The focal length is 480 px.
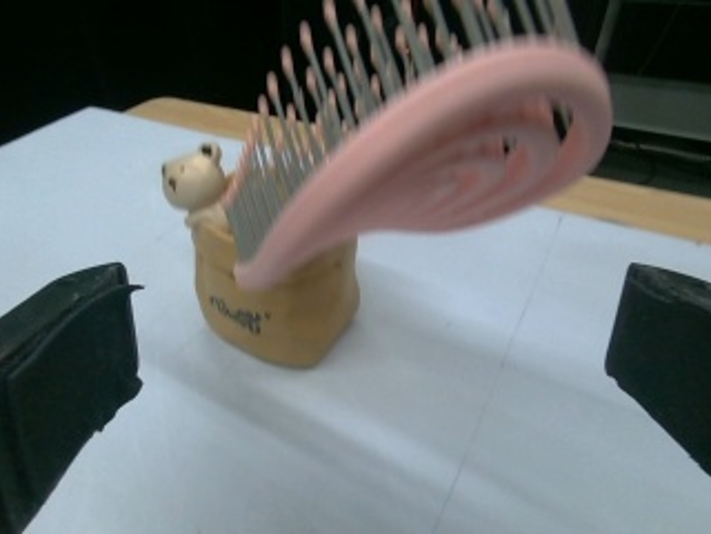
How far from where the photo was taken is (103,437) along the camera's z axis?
8.34 inches

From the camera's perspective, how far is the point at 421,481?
194 mm

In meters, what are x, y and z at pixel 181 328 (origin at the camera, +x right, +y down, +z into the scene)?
(-0.097, 0.034, 0.264)

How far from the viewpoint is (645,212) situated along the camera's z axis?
1.179 feet

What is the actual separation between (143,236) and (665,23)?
1.52 m

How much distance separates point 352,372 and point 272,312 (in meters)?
0.05

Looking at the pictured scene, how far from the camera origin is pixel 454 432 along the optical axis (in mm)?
210

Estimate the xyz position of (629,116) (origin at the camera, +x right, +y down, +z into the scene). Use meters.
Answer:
(0.784, -0.430, 1.418)

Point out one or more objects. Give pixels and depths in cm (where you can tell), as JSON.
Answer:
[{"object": "pink hairbrush", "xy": [416, 156]}, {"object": "tan sack-shaped holder", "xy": [278, 301], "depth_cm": 20.8}]

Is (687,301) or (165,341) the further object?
(165,341)

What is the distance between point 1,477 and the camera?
0.06m

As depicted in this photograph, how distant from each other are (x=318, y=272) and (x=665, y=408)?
14.4 centimetres

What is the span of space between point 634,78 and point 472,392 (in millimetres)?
1474

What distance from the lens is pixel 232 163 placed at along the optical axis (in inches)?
16.30

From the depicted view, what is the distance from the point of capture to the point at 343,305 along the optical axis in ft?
0.77

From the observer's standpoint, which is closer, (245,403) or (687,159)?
(245,403)

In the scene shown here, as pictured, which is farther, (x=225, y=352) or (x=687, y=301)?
(x=225, y=352)

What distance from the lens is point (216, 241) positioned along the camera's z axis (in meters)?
0.20
